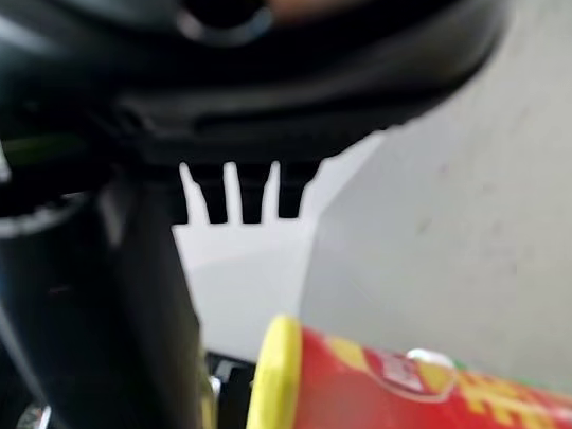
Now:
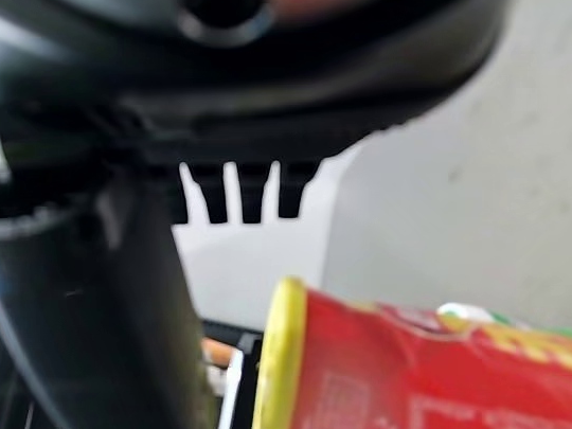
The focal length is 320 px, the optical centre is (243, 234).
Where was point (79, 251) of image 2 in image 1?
on the gripper
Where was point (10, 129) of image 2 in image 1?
on the gripper
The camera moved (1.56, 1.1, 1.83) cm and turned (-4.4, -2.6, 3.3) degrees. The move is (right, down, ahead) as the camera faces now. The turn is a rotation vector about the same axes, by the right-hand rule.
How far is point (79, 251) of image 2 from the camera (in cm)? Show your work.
Match in image 1: it moves with the camera, so can't triangulate
Depth ≈ 5.6 cm
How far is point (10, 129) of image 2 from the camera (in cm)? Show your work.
Match in image 1: it moves with the camera, so can't triangulate
Depth ≈ 5.5 cm
